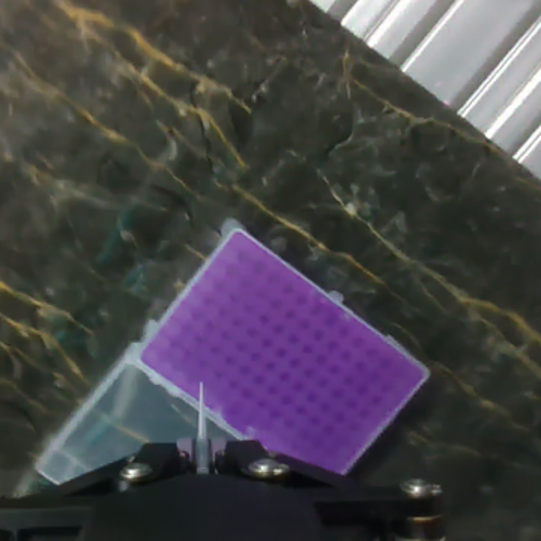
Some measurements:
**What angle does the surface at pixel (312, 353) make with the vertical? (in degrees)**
90°

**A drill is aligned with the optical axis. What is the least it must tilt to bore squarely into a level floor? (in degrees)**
14°

